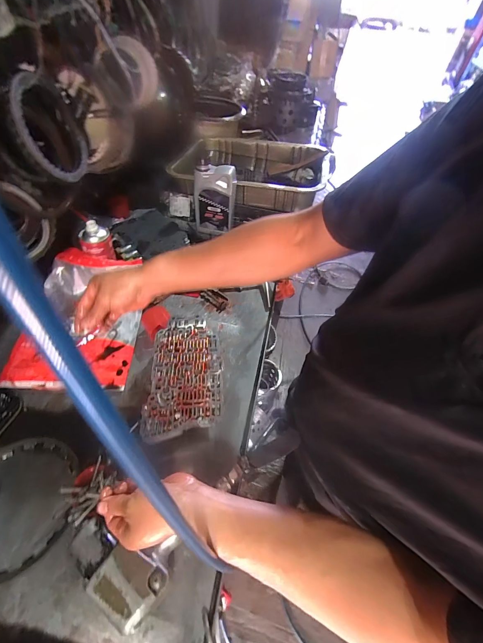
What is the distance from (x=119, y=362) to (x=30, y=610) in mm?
371

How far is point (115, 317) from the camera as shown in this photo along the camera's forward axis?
485 millimetres

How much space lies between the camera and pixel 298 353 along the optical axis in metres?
1.588

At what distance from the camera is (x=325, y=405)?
354mm

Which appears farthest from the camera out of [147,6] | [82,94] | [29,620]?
[147,6]

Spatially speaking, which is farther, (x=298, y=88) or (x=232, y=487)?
(x=298, y=88)

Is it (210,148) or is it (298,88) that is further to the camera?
(298,88)

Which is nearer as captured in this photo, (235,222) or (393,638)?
(393,638)

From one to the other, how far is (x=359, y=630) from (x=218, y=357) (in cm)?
37.9

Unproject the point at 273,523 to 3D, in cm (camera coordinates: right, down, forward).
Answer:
(3.3, 22.0, 33.3)

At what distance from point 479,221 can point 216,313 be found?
1.850 feet

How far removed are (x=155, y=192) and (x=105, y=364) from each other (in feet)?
2.045

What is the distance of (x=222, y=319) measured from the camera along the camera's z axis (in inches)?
27.74

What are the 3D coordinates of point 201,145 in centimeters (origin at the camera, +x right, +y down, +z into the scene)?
(-14.4, -61.7, 96.7)

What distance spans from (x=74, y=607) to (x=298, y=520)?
340 millimetres

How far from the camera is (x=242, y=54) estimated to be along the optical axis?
1.414 metres

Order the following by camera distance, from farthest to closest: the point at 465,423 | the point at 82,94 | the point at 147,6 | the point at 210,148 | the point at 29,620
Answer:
1. the point at 210,148
2. the point at 147,6
3. the point at 82,94
4. the point at 29,620
5. the point at 465,423

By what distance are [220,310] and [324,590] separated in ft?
1.738

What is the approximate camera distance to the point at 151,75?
60.8 centimetres

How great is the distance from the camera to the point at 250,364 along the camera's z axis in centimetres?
63.3

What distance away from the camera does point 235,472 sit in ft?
1.560

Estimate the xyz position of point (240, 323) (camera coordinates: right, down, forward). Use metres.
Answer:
(-0.005, 0.004, 0.699)

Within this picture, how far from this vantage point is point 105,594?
0.363 meters
